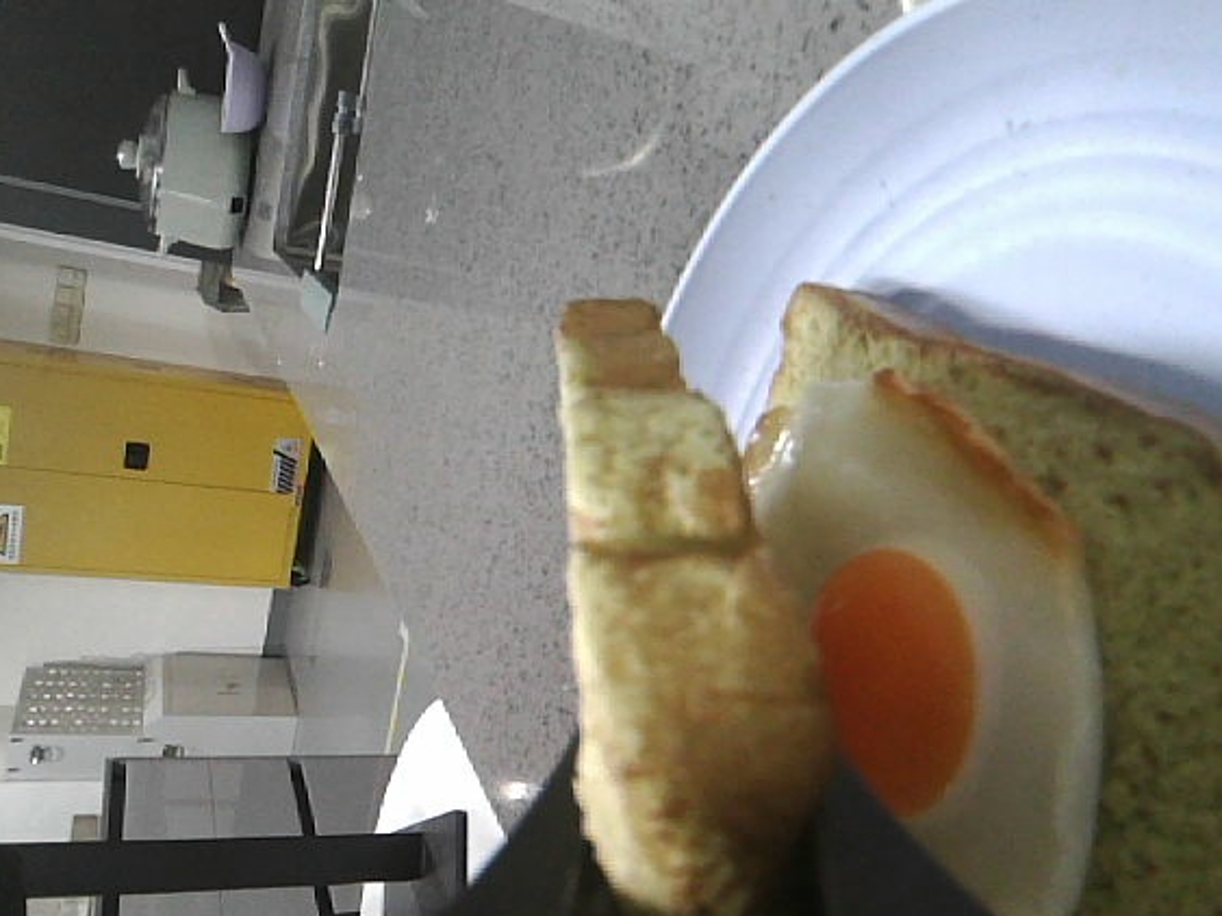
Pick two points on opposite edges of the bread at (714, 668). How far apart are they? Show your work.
True size ≈ 1.8 cm
Edges: (578, 674), (812, 664)
Size in pixels = sqrt((812 - 578)^2 + (674 - 664)^2) = 234 px
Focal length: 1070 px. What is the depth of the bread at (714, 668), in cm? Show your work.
Distance from the camera = focal length * true size / size in pixels = 1070 * 1.8 / 234 = 8.2 cm
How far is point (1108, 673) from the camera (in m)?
0.13
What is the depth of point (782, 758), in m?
0.08
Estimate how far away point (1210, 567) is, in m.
0.12
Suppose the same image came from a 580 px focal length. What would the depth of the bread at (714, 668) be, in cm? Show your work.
Distance from the camera = focal length * true size / size in pixels = 580 * 1.8 / 234 = 4.5 cm
